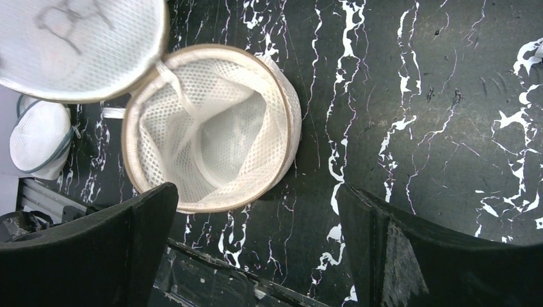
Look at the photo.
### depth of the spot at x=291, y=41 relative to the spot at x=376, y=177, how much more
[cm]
About 5.3 centimetres.

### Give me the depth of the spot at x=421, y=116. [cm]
About 25.7 centimetres.

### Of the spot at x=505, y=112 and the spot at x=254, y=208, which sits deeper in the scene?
The spot at x=254, y=208.

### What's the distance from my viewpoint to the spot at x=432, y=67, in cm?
About 25.4 centimetres.

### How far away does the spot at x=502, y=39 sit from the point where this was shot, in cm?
About 23.0 centimetres.

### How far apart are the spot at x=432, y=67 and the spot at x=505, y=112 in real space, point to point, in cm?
About 7.0 centimetres.

